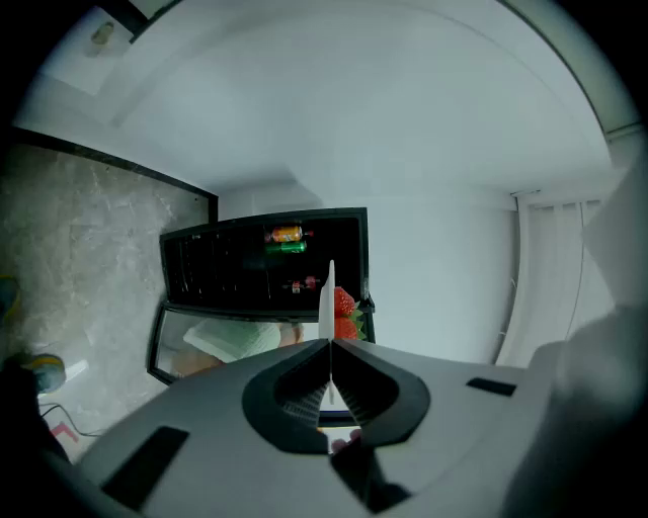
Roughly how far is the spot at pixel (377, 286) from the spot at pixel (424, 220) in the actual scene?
Straight line: 54.2cm.
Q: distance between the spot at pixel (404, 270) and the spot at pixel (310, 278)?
My estimate is 63.7cm.
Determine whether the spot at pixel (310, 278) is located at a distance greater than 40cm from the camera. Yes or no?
Yes
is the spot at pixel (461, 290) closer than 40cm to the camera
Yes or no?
No
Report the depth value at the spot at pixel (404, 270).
About 93.1cm from the camera.
